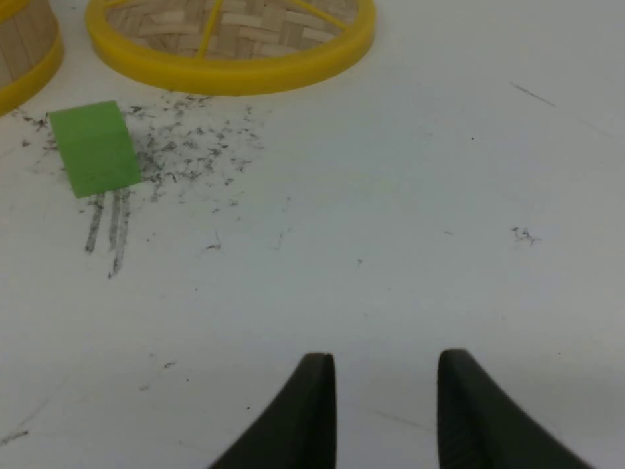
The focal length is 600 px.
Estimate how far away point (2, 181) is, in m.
0.332
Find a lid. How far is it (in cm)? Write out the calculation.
Position in the image: (228, 36)
Edge pixels: (92, 43), (372, 43)
Span in the image = 372 − 92 = 280 px
Actual span ≈ 20.0 cm
Distance from the camera = focal length × actual span / span in the image = 600 × 20.0 / 280 = 42.9 cm
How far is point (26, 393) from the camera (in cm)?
23.9
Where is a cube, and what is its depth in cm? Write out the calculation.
Position in the image: (95, 149)
Edge pixels: (84, 105), (107, 190)
Span in the image = √((107 − 84)² + (190 − 105)²) = 88 px
Actual span ≈ 4.6 cm
Distance from the camera = focal length × actual span / span in the image = 600 × 4.6 / 88 = 31.4 cm
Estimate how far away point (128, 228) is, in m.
0.309
